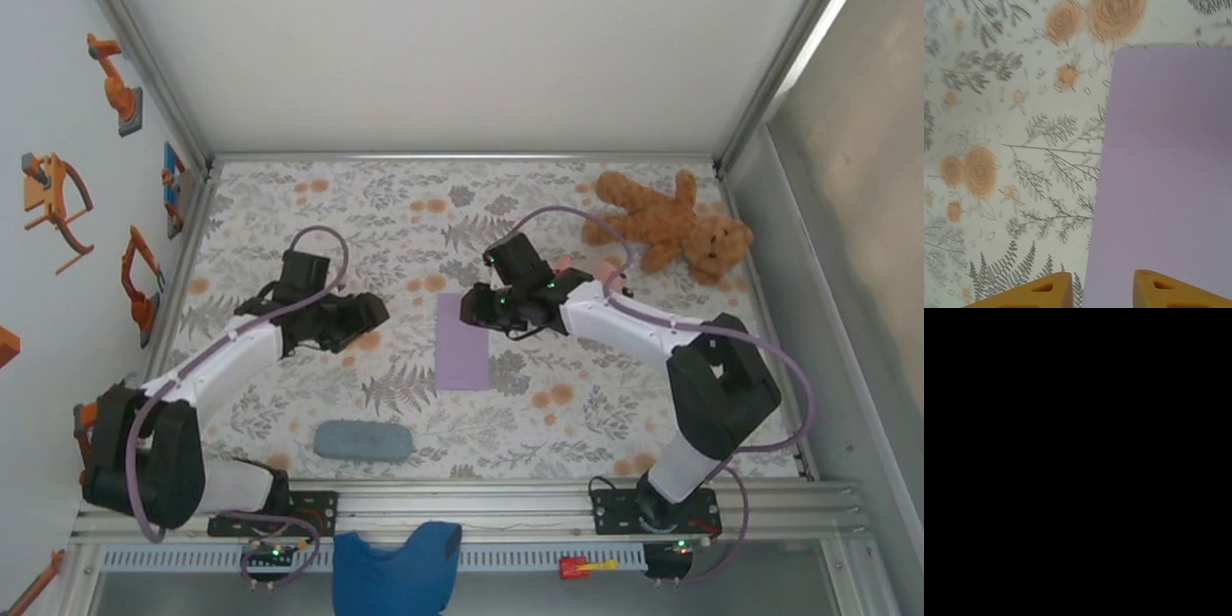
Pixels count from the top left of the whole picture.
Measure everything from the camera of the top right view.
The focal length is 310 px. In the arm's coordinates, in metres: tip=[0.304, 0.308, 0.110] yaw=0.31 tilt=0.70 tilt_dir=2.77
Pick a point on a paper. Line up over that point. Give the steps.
Paper: at (1193, 169)
Spot straight below the gripper: (1194, 229)
Error right in the picture: about 0.000 m
Error up in the picture: about 0.034 m
Picture right, in the arm's axes = (cos(yaw), sin(yaw)) = (cos(0.31), sin(0.31)) = (0.952, 0.305)
Picture up, in the arm's axes = (-sin(yaw), cos(yaw)) = (-0.305, 0.952)
Move = error right * picture right + error up * picture up = 0.000 * (0.952, 0.305) + 0.034 * (-0.305, 0.952) = (-0.010, 0.032) m
New position = tip + move = (0.304, 0.308) + (-0.010, 0.032) = (0.294, 0.340) m
Distance to move = sqrt((-0.010)^2 + 0.032^2) = 0.034 m
Lined up before moving (within 0.02 m)? 0.034 >= 0.02, so no
